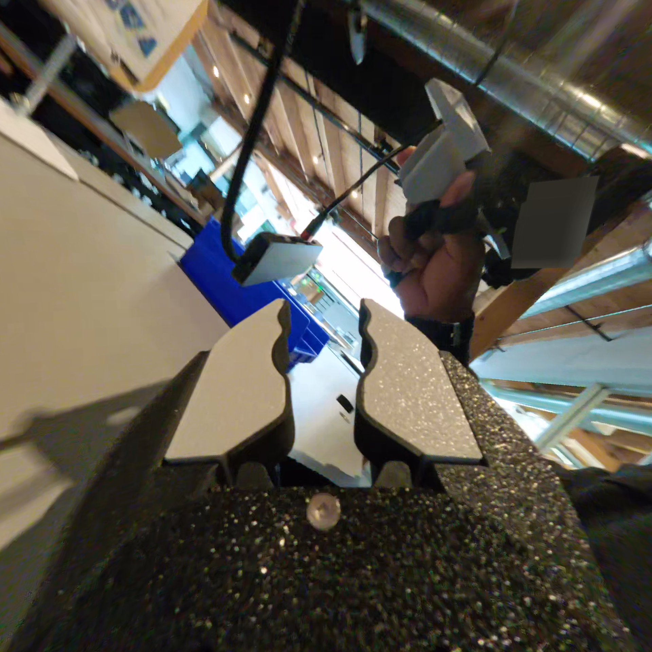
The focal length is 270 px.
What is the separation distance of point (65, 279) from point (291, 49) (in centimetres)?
343.1

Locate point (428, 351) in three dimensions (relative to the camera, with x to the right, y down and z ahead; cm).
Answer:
(3.6, 0.9, 9.5)

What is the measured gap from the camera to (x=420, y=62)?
2.226m

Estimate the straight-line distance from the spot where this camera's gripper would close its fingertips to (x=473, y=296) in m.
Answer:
0.175

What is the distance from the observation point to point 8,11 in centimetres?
141.3

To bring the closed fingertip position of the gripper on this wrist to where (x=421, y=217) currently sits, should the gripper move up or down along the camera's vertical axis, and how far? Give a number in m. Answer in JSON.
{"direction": "up", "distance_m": 0.079}

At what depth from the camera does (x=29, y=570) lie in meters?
0.085

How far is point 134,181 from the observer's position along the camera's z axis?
168.1cm

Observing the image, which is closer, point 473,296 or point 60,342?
point 60,342

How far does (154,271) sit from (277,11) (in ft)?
12.111

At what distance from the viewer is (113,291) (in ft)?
0.810

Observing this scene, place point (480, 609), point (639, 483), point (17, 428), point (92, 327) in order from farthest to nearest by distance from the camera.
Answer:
1. point (639, 483)
2. point (92, 327)
3. point (17, 428)
4. point (480, 609)

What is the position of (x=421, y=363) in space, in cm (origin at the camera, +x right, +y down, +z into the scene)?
(3.1, 1.2, 9.0)

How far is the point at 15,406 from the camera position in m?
0.116

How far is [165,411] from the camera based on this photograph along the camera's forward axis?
7.2 centimetres

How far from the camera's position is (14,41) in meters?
1.286

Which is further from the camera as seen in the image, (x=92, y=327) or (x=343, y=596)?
(x=92, y=327)

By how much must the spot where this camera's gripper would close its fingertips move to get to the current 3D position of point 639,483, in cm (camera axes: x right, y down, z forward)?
(31.1, 16.6, 12.7)

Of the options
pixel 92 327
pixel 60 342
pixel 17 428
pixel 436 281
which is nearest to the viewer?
pixel 17 428

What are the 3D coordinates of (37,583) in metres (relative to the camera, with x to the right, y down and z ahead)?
(-0.089, 0.080, 0.084)

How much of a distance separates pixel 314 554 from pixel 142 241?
50.4 cm

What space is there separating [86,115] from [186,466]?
2.024 metres

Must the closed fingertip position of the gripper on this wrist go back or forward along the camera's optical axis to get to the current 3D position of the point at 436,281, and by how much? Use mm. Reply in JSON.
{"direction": "forward", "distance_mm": 103}

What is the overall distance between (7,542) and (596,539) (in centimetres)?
38.4

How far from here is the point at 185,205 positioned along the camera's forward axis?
1.985 metres

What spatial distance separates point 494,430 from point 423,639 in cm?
4.7

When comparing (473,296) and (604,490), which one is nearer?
(473,296)
